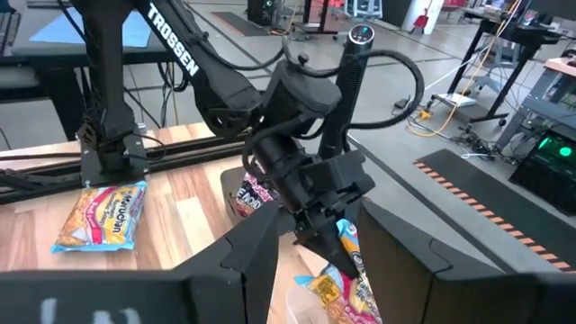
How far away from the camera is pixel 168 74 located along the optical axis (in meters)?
1.407

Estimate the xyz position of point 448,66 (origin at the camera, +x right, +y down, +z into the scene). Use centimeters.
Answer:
(226.0, -141.1, 423.0)

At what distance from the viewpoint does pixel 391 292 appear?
3.04 inches

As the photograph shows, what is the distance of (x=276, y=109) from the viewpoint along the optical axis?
33.2 centimetres

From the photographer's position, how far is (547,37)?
2.355m

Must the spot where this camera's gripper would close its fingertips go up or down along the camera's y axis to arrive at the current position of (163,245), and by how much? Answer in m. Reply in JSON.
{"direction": "down", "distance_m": 0.129}

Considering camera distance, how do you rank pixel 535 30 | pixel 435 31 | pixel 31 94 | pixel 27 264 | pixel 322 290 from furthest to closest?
pixel 435 31 → pixel 535 30 → pixel 31 94 → pixel 27 264 → pixel 322 290

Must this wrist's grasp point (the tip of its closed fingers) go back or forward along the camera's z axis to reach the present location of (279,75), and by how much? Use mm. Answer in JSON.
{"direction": "forward", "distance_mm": 210}

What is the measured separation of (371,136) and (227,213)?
211.0cm

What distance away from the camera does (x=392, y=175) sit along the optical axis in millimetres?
2124

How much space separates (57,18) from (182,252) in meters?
0.971

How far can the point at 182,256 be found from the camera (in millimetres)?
510

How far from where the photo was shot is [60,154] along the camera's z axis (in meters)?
0.649

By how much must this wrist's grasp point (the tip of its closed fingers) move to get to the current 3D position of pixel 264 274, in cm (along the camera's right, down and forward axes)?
(-1.8, 1.1, -3.1)

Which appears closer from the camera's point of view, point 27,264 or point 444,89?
point 27,264

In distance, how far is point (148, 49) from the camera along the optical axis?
90.8 cm

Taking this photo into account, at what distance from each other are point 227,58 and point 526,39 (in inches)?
118.86

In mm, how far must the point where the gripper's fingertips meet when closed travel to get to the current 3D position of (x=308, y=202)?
226

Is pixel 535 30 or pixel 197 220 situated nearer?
pixel 197 220

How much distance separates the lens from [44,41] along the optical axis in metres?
0.807

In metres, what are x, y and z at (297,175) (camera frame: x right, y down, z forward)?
(0.005, 0.014, 0.344)

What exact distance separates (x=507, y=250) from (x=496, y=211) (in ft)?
1.111

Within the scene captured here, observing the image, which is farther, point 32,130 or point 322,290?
point 32,130

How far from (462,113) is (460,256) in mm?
3286

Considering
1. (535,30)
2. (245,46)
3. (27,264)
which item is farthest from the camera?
(245,46)

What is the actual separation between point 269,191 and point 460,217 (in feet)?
5.797

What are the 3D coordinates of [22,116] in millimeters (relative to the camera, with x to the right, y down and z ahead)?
(-1967, -340, 2113)
